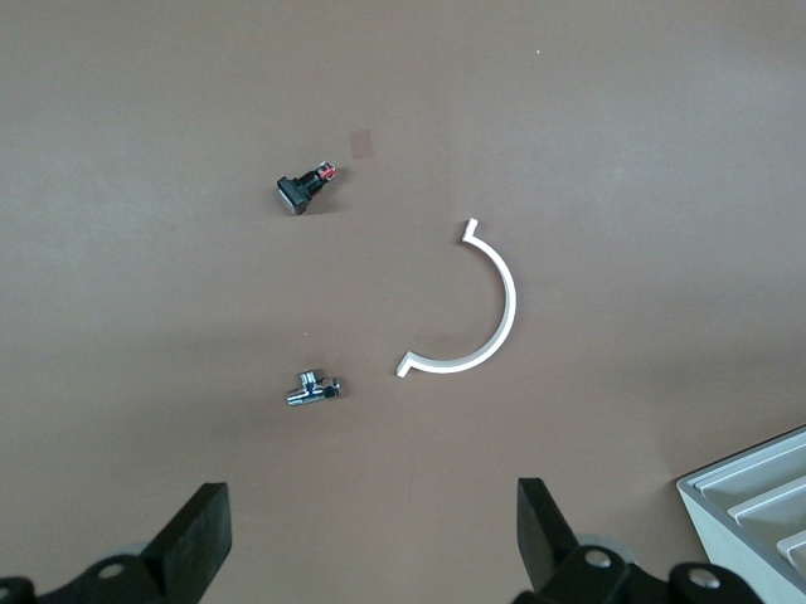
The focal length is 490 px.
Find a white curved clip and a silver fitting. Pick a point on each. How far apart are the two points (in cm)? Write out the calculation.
White curved clip: pixel (412, 359), depth ≈ 55.8 cm
Silver fitting: pixel (315, 389), depth ≈ 56.6 cm
Gap across the image ≈ 11.8 cm
Depth gap = 56.6 - 55.8 = 0.8 cm
Straight-line distance = sqrt(gap across the image^2 + depth gap^2) = sqrt(11.8^2 + 0.8^2) = 11.8 cm
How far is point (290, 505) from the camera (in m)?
0.598
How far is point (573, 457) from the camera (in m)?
0.588
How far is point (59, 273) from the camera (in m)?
0.562
